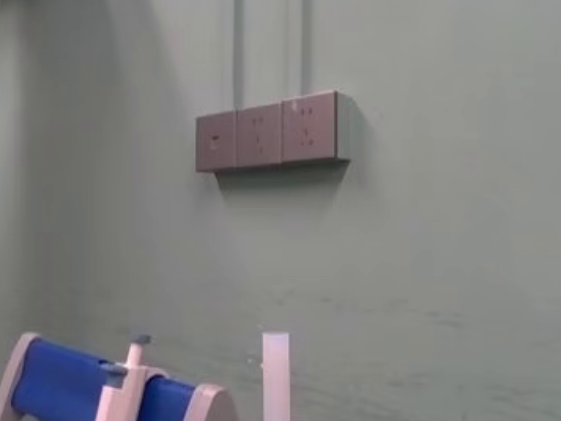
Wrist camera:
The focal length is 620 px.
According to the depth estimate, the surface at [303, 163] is 33.3 inches from the camera.
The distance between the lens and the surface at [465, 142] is 28.6 inches.
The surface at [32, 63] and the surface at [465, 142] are 41.5 inches apart.
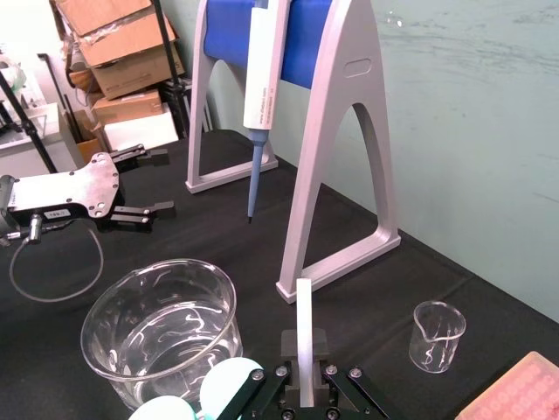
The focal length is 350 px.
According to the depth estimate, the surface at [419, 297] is 14.1 inches from the camera.
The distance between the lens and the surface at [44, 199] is 12.9 inches.
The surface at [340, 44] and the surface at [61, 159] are 45.2 inches apart.
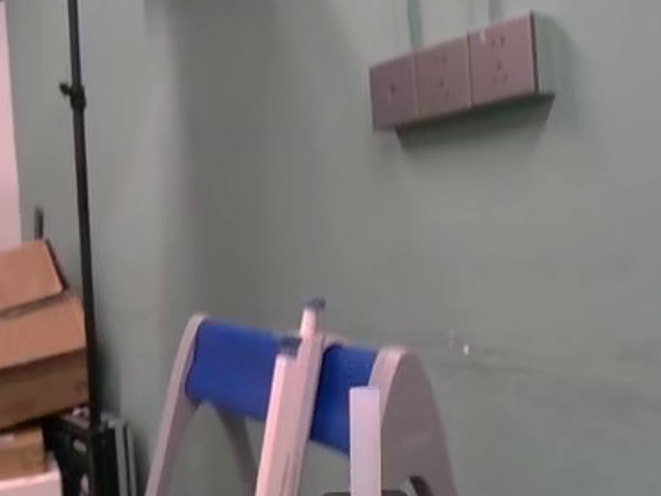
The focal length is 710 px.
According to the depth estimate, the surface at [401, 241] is 38.4 inches from the camera.
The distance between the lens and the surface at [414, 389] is 17.6 inches.
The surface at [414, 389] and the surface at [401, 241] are 21.2 inches apart.
